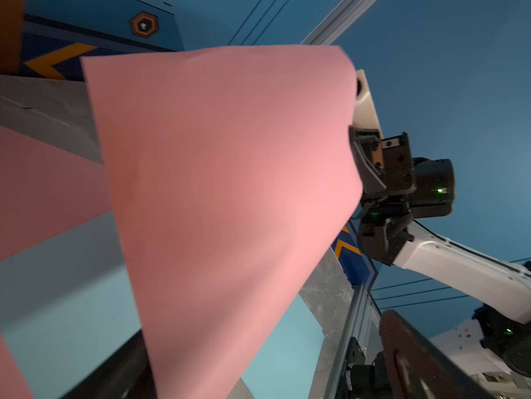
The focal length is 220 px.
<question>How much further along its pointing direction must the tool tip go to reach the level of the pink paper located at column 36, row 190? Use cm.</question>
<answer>Approximately 18.1cm</answer>
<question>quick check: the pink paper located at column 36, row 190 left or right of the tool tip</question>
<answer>Left</answer>
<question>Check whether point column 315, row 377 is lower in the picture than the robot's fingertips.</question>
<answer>Yes</answer>
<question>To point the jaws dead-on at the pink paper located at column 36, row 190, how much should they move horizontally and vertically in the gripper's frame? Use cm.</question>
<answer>29.2cm left, 2.8cm down</answer>
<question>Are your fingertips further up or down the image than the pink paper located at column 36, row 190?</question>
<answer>Down</answer>
